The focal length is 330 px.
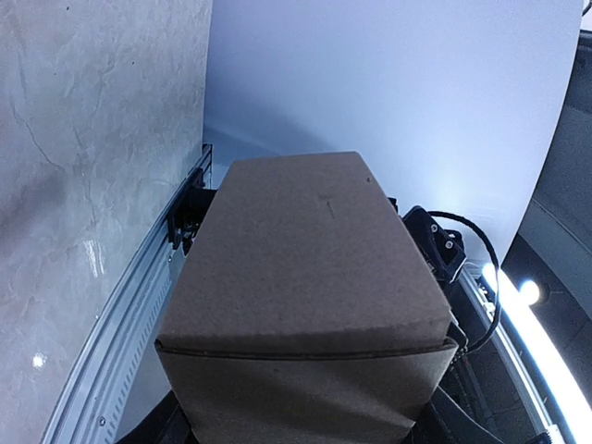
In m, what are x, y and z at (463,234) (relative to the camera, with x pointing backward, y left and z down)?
(-0.878, -0.492, 0.034)

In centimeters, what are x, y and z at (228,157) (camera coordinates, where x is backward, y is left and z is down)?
(-73.6, 15.9, -15.1)

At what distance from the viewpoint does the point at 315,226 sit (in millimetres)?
86

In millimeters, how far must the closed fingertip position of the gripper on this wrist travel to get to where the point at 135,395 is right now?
369

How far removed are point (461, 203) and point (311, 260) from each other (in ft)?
2.820

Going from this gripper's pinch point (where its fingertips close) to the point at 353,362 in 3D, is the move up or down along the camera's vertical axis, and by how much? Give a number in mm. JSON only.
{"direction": "up", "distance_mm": 24}

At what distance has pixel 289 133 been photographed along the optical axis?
2.333 feet

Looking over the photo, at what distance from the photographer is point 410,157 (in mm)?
742

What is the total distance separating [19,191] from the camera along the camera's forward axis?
0.486 feet

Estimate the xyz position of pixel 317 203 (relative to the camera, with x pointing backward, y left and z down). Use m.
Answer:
(-0.097, -0.006, -0.006)

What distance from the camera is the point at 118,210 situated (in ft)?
0.985

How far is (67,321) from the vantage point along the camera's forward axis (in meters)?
0.208

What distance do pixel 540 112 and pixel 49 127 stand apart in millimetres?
997

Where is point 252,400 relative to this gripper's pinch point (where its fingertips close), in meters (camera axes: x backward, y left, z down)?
(0.031, 0.011, -0.012)

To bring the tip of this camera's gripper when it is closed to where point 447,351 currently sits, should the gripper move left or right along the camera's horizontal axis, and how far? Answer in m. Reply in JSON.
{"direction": "right", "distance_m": 0.030}

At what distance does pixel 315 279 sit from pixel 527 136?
92.9 centimetres

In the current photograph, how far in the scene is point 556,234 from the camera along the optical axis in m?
2.112

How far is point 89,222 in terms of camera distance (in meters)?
0.241

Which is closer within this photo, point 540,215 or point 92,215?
point 92,215

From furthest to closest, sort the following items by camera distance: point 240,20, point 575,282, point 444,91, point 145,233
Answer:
point 575,282, point 444,91, point 240,20, point 145,233

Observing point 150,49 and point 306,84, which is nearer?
point 150,49

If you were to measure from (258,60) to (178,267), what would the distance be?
44.5cm

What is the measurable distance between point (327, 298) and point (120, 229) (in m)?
0.311

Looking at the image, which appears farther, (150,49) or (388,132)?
(388,132)

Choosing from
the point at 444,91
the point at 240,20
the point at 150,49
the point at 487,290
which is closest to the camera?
the point at 150,49

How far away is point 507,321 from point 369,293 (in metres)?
0.820

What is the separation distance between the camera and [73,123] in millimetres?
196
